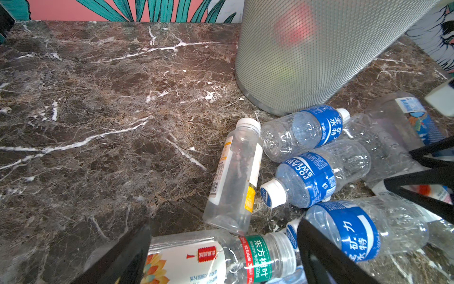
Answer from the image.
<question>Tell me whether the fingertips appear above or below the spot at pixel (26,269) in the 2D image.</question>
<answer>above</answer>
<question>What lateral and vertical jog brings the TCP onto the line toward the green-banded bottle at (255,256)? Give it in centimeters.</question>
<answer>3.6 cm to the right, 9.1 cm down</answer>
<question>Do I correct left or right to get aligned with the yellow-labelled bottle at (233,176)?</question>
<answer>right</answer>
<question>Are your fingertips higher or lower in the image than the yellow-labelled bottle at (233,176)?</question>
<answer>lower</answer>
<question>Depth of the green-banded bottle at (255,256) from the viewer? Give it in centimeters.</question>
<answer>16.7 cm</answer>
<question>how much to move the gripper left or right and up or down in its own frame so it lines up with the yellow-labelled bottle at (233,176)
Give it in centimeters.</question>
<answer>1.6 cm to the right, 4.3 cm down</answer>
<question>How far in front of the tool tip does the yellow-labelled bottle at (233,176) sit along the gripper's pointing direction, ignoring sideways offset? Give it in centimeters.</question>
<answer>9.6 cm</answer>
